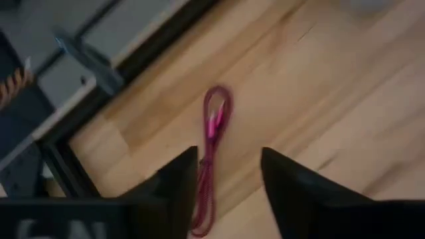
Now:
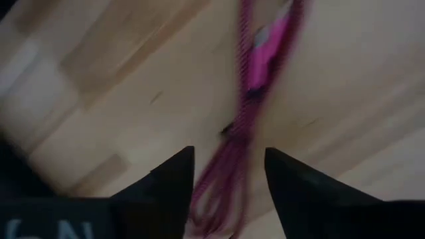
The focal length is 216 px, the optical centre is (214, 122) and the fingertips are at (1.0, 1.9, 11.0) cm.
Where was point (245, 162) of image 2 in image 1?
[211, 178]
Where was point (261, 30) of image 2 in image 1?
[211, 111]
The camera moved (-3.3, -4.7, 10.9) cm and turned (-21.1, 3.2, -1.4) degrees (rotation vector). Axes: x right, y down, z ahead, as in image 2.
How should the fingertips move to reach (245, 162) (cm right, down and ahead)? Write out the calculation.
Same point in image 1: (211, 178)
Lens distortion: small
Corrected for the turn = (211, 178) rotated by (21.1, -3.2, 1.4) degrees = (199, 97)
Parallax in y = 97 - 162 = -65 px
Pixels from centre = 97 - 122 = -25 px
Depth = (focal length · move down - pixels from centre · move ahead) / parallax = (216 · (-4.7) - (-25) · 10.9) / (-65) = (-1015.2 - (-272.5)) / (-65) = -742.7 / (-65) = 11.4 cm
Right of the camera = (x - centre x) · depth / focal length = (245 - 214) · 11.4 / 216 = 1.6 cm
Down from the camera = (y - centre y) · depth / focal length = (162 - 122) · 11.4 / 216 = 2.1 cm
Offset = (right, down, depth) - fingertips = (1.6, 2.1, 11.4) - (1.0, 1.9, 11.0) = (0.6, 0.2, 0.4) cm
Between the fingers? yes
